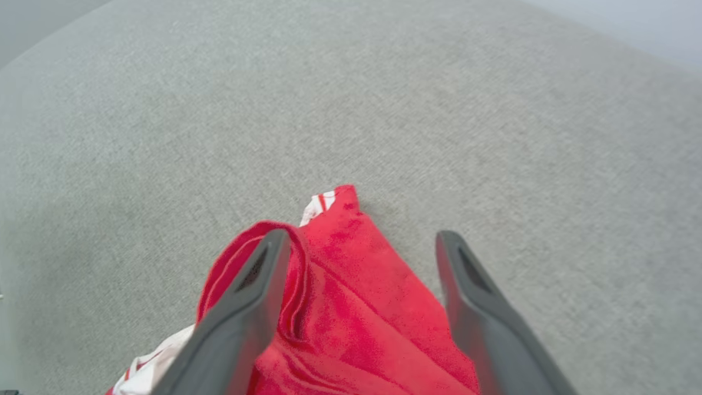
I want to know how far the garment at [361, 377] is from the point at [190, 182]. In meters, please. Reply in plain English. The 3D distance between the garment at [361, 377] and the point at [190, 182] comes to 0.187 meters.
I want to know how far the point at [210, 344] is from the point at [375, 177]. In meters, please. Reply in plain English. The 3D distance between the point at [210, 344] and the point at [375, 177] comes to 0.179 meters.
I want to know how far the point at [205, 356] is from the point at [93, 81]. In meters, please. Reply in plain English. The 3D distance between the point at [205, 356] and the point at [93, 81] comes to 0.403 meters.
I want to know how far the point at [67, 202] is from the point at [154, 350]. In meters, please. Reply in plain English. The 3D distance between the point at [67, 202] and the point at [154, 350] comes to 0.162 meters.
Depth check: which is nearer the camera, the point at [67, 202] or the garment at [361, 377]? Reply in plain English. Between the point at [67, 202] and the garment at [361, 377], the lens is nearest to the garment at [361, 377].
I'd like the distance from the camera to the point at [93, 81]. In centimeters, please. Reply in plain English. The point at [93, 81] is at a depth of 37.0 centimeters.
